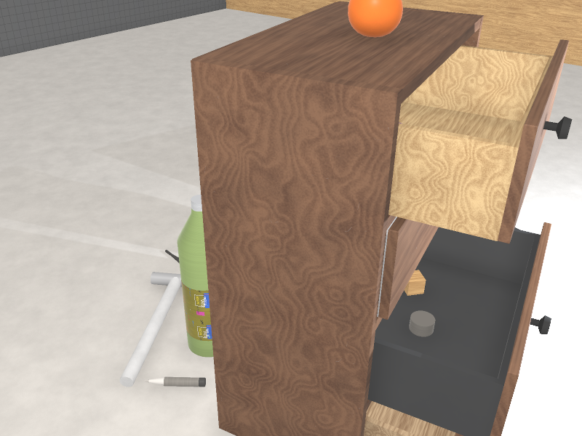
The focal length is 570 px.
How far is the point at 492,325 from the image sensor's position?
0.903 m

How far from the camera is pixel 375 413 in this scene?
0.932 meters

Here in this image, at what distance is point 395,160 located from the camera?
0.596 m

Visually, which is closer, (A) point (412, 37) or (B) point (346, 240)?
(B) point (346, 240)

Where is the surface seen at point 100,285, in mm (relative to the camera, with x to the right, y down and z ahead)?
(-416, 148, 1247)

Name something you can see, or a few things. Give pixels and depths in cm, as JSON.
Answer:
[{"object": "hammer", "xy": [152, 325], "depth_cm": 110.1}, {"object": "block", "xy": [415, 284], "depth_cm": 95.8}, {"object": "marker", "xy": [179, 381], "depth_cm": 99.3}, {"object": "cylinder", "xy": [422, 323], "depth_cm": 87.5}]

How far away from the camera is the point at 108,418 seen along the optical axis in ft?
3.086

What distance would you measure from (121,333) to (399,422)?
1.813 feet

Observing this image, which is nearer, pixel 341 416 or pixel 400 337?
pixel 341 416

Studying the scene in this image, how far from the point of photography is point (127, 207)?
1.549m

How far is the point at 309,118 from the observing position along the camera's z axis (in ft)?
1.940

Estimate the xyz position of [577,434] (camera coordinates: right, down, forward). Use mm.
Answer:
(462, 349, 924)

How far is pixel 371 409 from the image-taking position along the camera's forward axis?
939mm

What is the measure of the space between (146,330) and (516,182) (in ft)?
2.527

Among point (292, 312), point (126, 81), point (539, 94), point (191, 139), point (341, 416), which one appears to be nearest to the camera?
point (539, 94)

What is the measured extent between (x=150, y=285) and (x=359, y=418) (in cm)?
63.9

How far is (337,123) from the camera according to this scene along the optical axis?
1.899 feet

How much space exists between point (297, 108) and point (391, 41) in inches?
7.86
